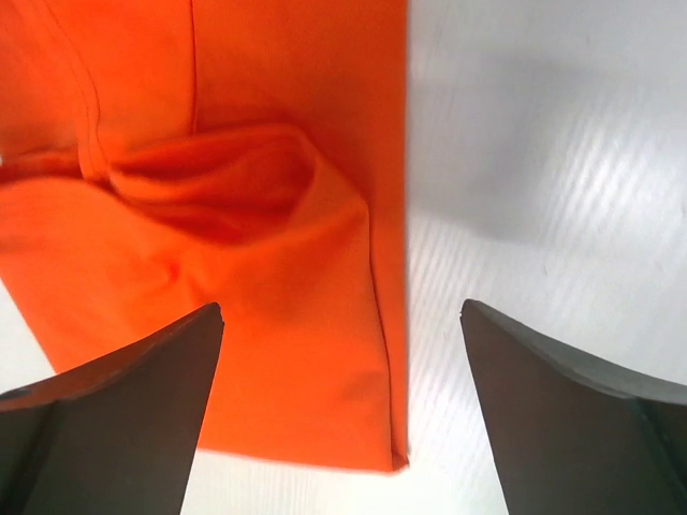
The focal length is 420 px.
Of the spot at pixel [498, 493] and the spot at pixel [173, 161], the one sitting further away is the spot at pixel [498, 493].
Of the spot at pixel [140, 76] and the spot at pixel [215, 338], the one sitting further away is the spot at pixel [140, 76].
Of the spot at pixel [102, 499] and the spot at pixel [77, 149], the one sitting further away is the spot at pixel [77, 149].
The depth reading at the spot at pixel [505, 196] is 18.1 cm.
